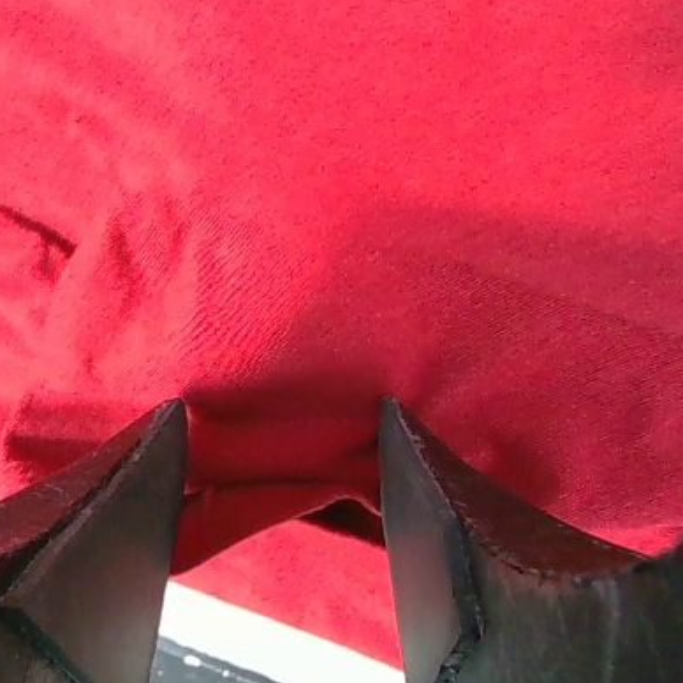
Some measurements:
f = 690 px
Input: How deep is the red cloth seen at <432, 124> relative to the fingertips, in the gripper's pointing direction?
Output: 1.6 centimeters
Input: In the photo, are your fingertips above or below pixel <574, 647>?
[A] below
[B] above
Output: B
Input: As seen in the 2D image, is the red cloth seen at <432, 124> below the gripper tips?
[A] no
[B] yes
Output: A
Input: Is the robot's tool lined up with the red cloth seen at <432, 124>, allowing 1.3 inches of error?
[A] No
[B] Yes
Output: A
